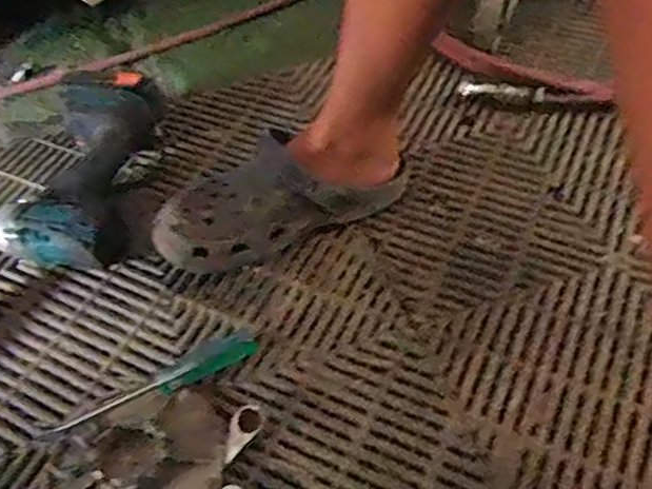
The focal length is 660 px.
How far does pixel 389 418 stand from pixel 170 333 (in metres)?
0.21

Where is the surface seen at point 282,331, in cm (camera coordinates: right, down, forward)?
(-3.8, 7.7, 58.5)

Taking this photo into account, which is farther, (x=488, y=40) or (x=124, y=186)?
(x=488, y=40)

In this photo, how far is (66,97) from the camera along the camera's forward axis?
2.264ft

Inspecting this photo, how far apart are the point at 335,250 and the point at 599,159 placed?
29.1cm

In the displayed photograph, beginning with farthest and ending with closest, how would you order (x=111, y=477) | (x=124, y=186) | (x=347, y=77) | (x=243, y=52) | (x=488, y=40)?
(x=243, y=52) → (x=488, y=40) → (x=124, y=186) → (x=347, y=77) → (x=111, y=477)

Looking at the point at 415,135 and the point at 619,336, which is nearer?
the point at 619,336

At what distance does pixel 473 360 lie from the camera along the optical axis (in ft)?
1.84

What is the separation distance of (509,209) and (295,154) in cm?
22.5

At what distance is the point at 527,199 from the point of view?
26.57 inches

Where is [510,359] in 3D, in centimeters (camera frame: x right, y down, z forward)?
(15.4, 9.6, 56.0)

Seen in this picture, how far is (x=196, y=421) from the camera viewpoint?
20.51 inches

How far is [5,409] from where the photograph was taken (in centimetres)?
53.6

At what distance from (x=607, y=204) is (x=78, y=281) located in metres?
0.52

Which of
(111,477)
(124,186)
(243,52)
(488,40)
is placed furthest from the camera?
(243,52)

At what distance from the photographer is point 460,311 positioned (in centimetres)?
59.3

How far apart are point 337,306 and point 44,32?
1.768ft

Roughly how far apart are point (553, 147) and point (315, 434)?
402 mm

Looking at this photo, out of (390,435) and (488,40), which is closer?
(390,435)

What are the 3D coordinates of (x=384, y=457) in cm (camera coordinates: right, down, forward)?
(4.5, 16.4, 51.3)

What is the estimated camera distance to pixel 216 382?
1.798 ft

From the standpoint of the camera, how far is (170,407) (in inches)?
20.81

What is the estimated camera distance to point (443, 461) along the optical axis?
50.9 centimetres
